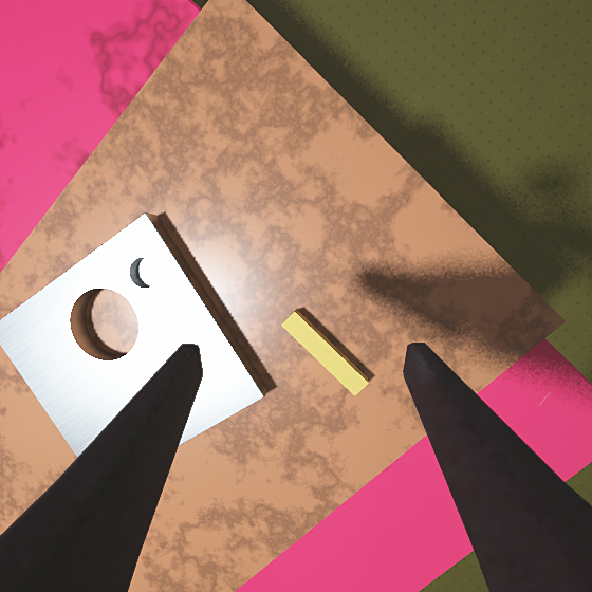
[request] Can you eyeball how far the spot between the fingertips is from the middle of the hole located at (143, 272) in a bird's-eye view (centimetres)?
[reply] 11.2 centimetres
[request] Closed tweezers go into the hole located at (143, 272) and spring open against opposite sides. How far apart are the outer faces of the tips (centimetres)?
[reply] 1.9 centimetres
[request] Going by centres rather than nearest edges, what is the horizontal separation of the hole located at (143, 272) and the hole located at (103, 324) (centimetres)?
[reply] 4.6 centimetres
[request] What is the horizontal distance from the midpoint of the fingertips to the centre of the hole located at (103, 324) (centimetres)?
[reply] 14.1 centimetres
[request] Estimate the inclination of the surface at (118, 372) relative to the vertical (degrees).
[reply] 90°
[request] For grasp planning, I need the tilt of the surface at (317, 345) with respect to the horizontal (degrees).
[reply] 1°
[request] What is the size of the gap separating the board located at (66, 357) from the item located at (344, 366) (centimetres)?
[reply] 3.4 centimetres
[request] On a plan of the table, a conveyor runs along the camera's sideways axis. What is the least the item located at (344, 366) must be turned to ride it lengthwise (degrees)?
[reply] 44°
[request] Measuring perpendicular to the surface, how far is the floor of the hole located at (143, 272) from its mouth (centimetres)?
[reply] 0.7 centimetres
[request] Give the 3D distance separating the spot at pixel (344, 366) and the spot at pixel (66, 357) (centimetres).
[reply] 18.7 centimetres
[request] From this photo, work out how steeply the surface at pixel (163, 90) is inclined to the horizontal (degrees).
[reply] 0°
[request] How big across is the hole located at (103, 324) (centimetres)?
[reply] 4.9 centimetres
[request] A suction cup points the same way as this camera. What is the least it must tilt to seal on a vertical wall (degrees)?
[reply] 81°
